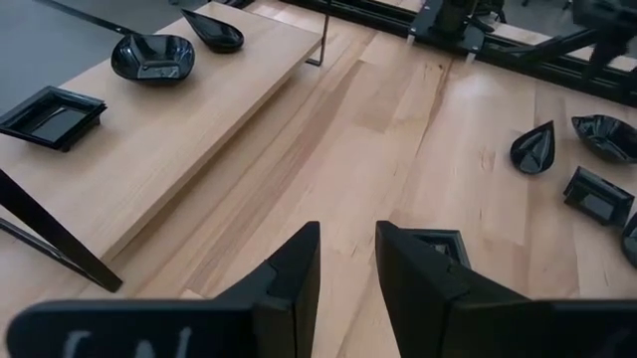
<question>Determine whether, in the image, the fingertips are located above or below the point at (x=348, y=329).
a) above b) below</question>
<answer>a</answer>
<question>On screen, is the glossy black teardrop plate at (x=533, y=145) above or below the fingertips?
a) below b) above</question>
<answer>b</answer>
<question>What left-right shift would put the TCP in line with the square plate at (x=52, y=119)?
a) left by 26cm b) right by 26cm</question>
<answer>a</answer>
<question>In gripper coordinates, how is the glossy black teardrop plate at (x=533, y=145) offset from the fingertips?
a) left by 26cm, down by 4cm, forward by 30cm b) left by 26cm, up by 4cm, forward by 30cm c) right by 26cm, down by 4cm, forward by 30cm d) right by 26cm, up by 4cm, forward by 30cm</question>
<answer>c</answer>
